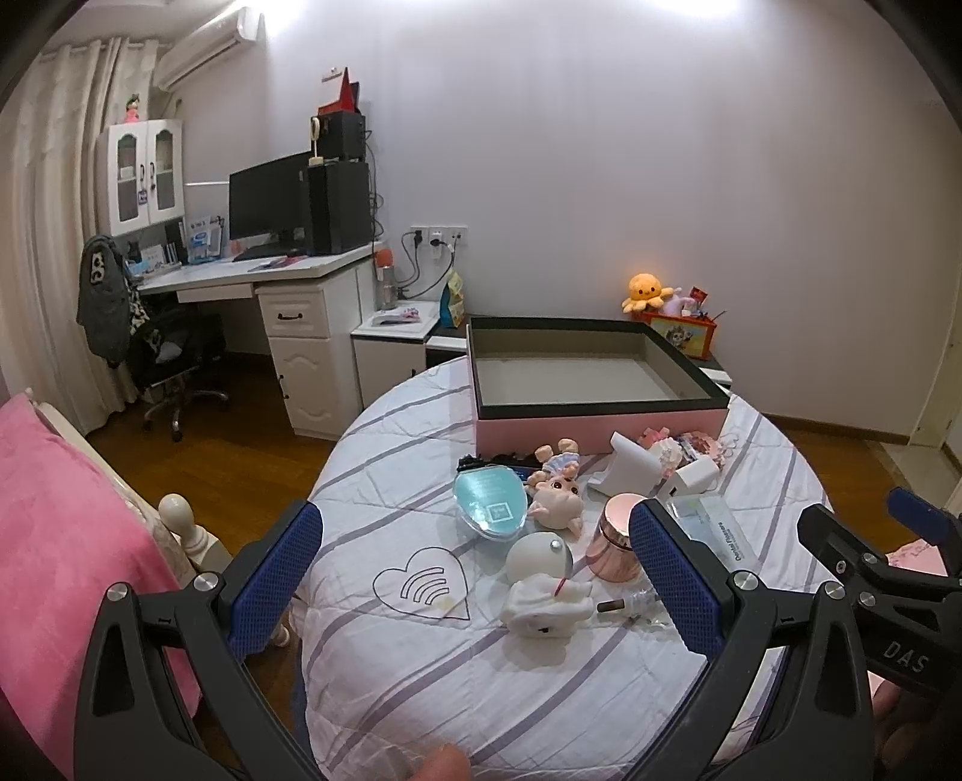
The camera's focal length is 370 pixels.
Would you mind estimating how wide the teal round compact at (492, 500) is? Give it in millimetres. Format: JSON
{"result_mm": 52}
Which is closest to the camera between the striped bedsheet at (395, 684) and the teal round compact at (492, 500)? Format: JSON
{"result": "striped bedsheet"}
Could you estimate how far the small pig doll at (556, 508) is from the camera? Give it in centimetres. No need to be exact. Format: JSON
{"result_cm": 26}
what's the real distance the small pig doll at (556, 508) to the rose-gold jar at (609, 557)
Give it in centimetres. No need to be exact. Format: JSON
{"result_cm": 6}
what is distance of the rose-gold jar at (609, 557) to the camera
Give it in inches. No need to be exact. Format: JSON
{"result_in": 9}
